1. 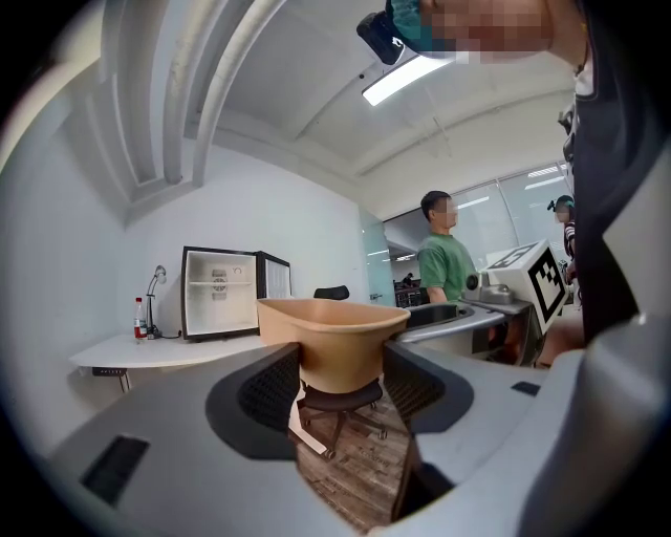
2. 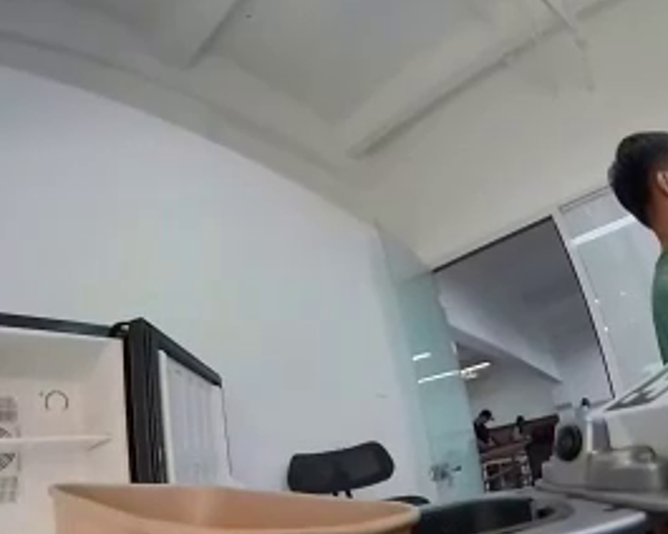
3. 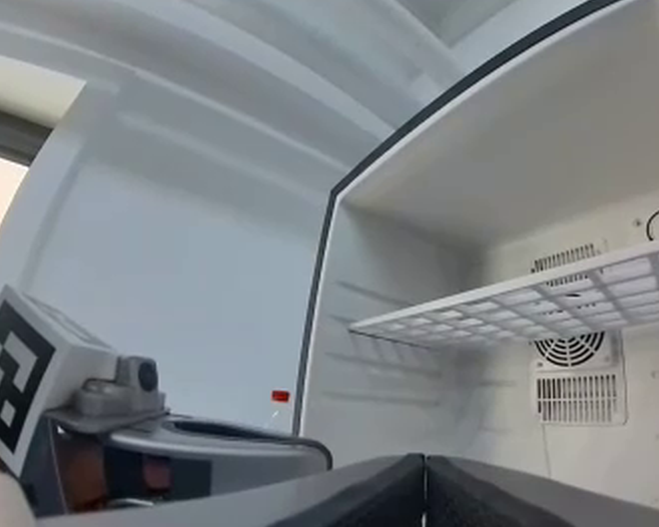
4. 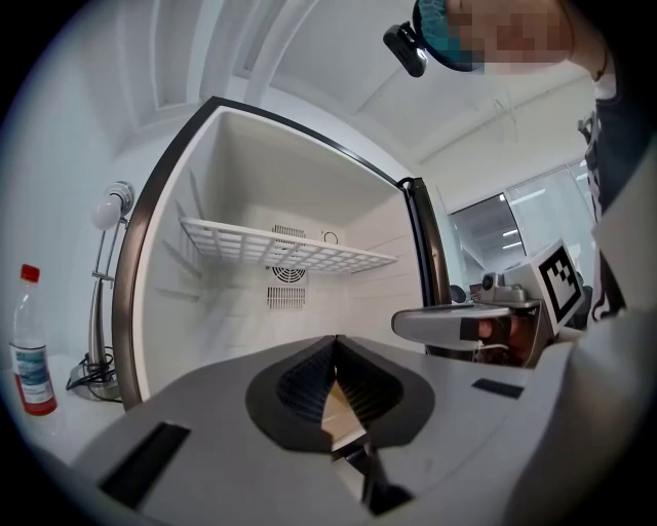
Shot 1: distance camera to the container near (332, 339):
0.100 m
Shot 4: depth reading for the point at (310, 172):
0.259 m
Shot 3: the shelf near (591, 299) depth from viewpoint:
0.153 m
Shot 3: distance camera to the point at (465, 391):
0.346 m
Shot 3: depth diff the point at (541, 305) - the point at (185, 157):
-0.722 m
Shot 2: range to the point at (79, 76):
1.347 m
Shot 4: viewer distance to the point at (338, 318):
0.400 m
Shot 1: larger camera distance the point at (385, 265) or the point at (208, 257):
the point at (385, 265)
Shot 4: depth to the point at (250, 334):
0.278 m
